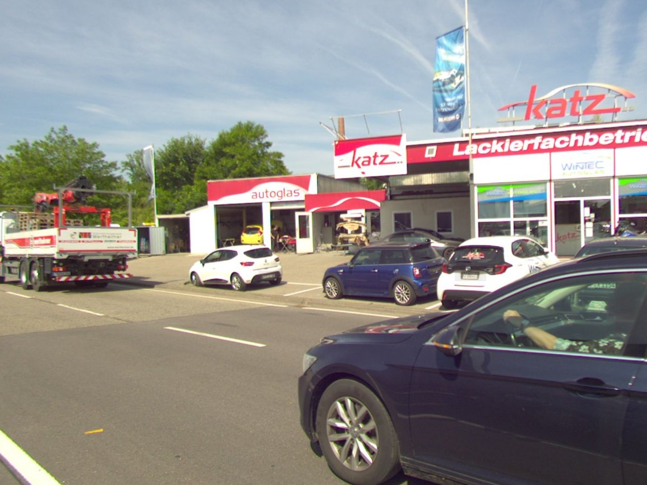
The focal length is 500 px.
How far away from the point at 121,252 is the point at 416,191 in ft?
52.2

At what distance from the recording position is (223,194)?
33728 mm

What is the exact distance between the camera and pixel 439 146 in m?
18.6

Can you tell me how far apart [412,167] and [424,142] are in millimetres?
4245

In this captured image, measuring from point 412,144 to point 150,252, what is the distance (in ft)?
33.3

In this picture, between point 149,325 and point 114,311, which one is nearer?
point 149,325

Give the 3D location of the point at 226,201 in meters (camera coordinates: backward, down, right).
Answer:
(-33.66, -2.69, -6.36)

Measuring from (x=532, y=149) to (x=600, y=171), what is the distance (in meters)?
2.40

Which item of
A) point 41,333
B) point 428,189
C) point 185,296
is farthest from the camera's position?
point 428,189

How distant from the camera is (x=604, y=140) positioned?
53.7ft

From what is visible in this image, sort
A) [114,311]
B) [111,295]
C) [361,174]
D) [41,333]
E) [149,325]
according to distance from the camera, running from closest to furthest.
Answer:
[41,333] < [149,325] < [114,311] < [111,295] < [361,174]

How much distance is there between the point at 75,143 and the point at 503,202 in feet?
156

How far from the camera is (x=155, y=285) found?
19224mm

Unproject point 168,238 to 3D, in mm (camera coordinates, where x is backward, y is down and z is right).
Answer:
(-37137, -329, -11192)

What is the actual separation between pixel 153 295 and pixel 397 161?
9971mm

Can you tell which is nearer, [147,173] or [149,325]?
[149,325]

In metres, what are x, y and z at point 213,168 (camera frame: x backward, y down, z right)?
(-46.25, -6.60, -9.96)

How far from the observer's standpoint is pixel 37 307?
13.7 m

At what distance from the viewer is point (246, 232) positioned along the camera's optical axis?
34622mm

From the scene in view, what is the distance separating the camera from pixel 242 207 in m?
33.6

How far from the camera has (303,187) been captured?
1238 inches

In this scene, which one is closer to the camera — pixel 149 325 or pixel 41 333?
pixel 41 333

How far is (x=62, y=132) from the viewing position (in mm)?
51618
